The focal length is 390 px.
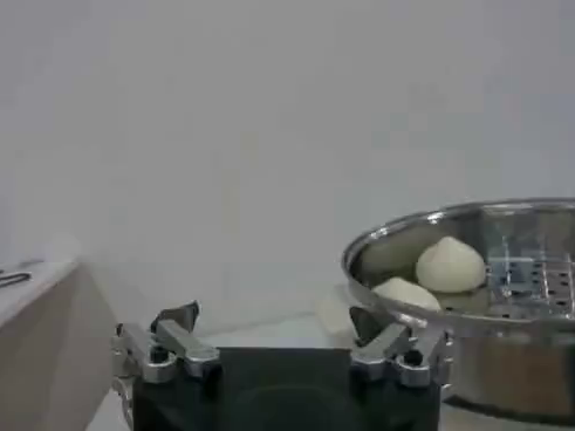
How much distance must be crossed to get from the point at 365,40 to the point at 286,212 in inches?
12.97

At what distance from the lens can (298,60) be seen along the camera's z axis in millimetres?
673

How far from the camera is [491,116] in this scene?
70.4 cm

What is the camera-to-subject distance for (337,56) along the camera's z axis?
2.209ft

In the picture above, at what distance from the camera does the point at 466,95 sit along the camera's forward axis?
0.696 m

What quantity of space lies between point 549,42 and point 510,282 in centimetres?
47.6

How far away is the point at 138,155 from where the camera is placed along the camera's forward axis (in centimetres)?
70.2

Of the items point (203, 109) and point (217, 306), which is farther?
point (217, 306)

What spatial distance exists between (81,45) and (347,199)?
55.4cm

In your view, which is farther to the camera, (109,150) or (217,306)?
(217,306)

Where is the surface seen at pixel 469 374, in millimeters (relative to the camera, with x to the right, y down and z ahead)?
(120, 106, 267)

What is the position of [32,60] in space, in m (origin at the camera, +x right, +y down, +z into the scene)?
(-0.461, -0.280, 0.658)

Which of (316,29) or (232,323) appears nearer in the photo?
(316,29)

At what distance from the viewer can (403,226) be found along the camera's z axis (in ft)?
1.620

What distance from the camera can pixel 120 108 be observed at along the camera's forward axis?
2.236 ft

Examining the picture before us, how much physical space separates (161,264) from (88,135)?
0.920 ft

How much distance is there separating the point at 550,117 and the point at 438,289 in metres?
0.465

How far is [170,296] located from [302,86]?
48.1cm

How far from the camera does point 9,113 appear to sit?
677 mm

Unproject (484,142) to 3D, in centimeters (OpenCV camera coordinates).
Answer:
(34.8, -13.0, 71.4)

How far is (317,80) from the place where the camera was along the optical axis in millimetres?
681
